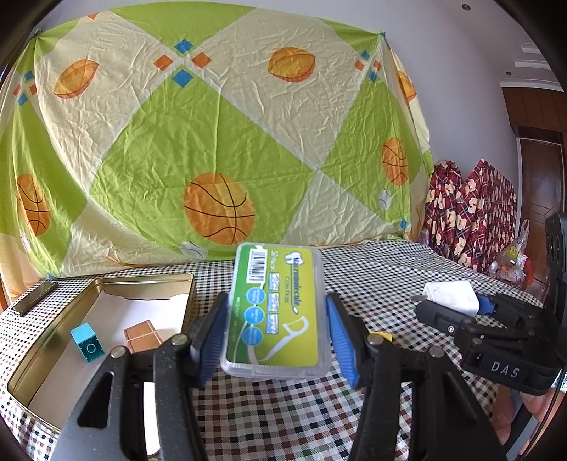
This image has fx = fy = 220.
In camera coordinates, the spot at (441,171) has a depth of 27 inches.
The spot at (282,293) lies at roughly 4 inches from the camera.
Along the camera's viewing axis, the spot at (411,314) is 11 inches out.
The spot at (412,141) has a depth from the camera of 24 inches.
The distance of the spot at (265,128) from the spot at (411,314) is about 18 inches.
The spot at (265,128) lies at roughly 17 inches from the camera.
